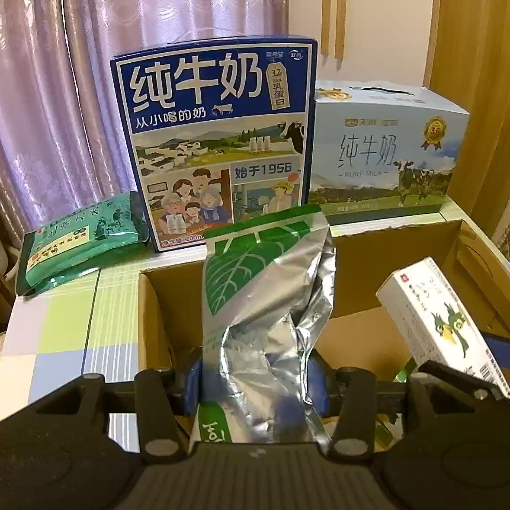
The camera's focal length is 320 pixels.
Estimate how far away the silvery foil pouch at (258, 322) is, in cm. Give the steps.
Physical size: about 5.3 cm
Edges: (203, 321), (324, 325)
Apparent size = sqrt((324 - 203)^2 + (325 - 321)^2) = 121 px
Depth = focal length * physical size / apparent size = 320 * 5.3 / 121 = 14.0 cm
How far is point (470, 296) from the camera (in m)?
0.31
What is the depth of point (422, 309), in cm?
16.6
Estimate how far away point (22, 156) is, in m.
1.04
